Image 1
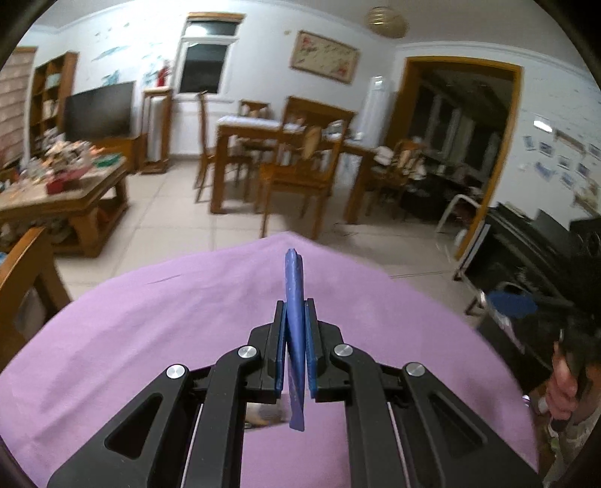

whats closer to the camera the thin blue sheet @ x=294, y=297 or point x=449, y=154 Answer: the thin blue sheet @ x=294, y=297
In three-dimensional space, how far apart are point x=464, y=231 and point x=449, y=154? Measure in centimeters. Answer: about 289 cm
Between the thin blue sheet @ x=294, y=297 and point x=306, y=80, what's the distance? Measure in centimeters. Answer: about 371 cm
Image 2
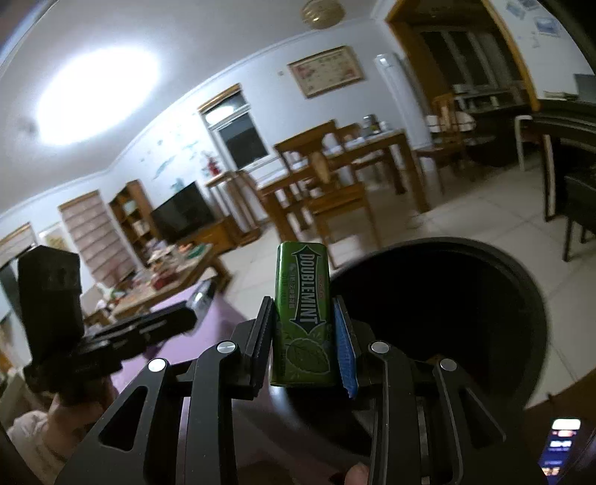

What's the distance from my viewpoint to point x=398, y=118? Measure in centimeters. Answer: about 300 cm
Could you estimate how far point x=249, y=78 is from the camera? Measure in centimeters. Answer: about 290 cm
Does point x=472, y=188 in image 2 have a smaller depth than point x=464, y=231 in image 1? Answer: yes
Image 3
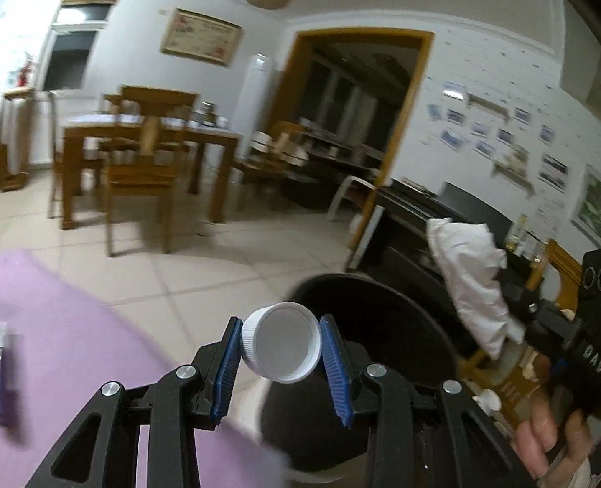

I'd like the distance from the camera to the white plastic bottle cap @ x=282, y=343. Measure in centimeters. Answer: about 11 cm
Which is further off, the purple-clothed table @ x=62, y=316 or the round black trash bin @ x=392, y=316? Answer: the round black trash bin
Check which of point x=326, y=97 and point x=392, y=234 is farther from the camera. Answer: point x=326, y=97
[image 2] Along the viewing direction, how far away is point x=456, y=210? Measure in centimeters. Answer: about 169 cm
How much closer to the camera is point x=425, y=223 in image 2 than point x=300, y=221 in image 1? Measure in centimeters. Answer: 36 cm
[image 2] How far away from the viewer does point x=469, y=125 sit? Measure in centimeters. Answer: about 172 cm
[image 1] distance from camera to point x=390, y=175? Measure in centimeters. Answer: about 276 cm
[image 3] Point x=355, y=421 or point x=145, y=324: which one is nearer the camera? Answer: point x=355, y=421
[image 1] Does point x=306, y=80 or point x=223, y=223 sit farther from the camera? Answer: point x=306, y=80
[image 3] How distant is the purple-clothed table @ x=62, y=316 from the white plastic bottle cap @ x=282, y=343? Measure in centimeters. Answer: about 24 cm
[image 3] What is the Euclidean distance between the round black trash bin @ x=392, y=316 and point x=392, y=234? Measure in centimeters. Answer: about 176 cm
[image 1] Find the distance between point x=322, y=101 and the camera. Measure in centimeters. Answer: about 303 cm
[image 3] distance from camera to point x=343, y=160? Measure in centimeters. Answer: about 394 cm
